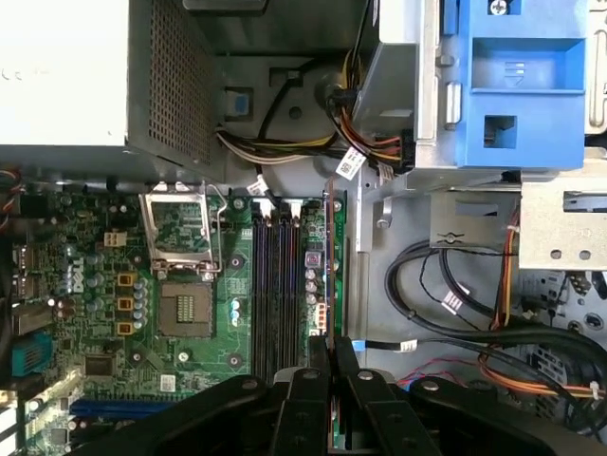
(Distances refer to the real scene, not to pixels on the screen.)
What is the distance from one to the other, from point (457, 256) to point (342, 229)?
3.64 inches

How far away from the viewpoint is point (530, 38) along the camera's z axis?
12.2 centimetres

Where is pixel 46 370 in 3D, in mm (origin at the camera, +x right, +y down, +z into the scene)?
(-200, 107, 288)

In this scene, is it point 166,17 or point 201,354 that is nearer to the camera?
point 166,17

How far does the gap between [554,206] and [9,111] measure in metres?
0.202

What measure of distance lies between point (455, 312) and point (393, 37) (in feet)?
0.707

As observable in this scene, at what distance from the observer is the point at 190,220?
28.2cm

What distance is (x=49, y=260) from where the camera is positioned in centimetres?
28.5

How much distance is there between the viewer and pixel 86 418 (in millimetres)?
281

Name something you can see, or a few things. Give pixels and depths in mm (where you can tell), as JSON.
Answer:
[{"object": "ram", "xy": [329, 266]}, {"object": "blue drive bracket", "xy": [511, 85], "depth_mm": 128}, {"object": "CPU socket", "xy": [186, 311], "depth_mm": 283}]

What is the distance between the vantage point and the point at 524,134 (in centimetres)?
12.2

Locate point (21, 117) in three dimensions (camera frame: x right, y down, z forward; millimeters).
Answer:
(-105, -42, 138)

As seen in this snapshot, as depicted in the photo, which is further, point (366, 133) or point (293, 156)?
point (293, 156)

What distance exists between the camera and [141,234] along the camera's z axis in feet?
0.928

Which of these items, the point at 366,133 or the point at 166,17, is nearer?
the point at 166,17

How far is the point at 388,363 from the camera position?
0.296 m

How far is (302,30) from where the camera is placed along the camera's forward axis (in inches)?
9.46

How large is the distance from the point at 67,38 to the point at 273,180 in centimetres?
16.8
